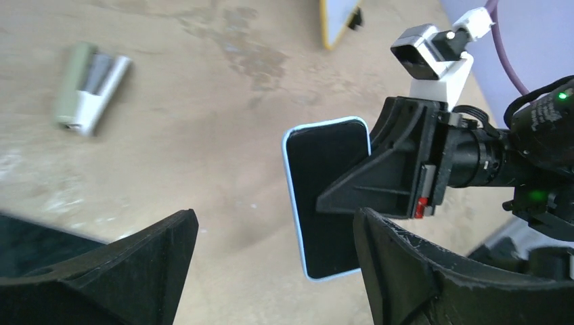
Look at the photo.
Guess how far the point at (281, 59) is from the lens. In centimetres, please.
46 centimetres
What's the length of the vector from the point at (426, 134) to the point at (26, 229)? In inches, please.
15 inches
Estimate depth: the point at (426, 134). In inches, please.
9 inches
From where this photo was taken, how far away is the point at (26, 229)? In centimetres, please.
28 centimetres
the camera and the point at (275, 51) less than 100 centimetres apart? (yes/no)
yes
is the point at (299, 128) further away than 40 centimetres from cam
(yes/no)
no
